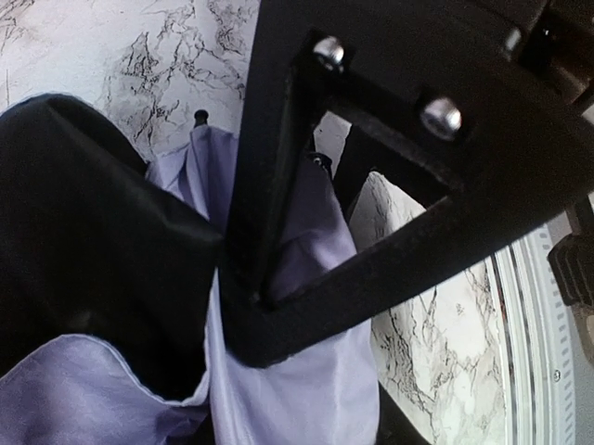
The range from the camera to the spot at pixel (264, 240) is 6.6 cm.
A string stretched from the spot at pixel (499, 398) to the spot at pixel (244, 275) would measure 18.4 cm.
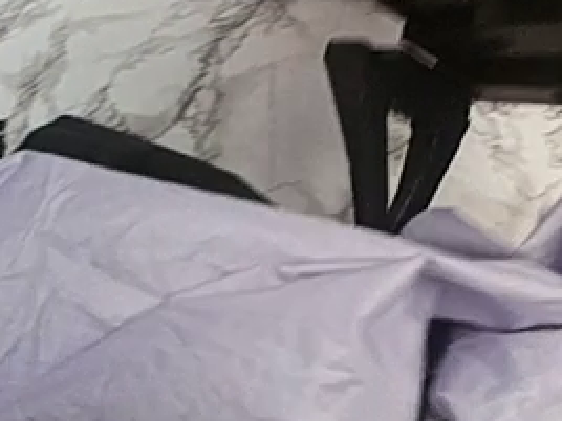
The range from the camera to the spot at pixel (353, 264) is 15.8 cm.
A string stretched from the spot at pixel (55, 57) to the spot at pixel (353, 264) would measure 31.0 cm.
